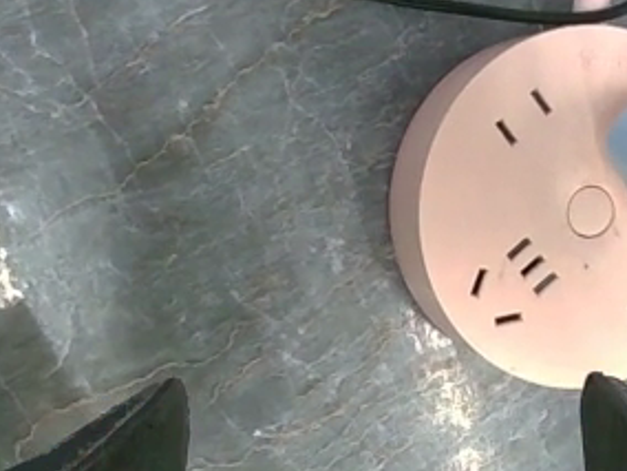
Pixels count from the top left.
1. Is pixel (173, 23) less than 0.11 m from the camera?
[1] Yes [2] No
2
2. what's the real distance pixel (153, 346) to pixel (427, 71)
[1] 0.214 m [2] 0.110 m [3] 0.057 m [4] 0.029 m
2
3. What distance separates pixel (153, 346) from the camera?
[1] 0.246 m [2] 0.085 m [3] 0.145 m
1
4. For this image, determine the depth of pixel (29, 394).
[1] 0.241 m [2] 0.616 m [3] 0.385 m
1
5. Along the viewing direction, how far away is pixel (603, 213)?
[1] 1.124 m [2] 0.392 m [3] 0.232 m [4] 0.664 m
3
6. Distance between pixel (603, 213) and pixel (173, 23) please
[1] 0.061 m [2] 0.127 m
2
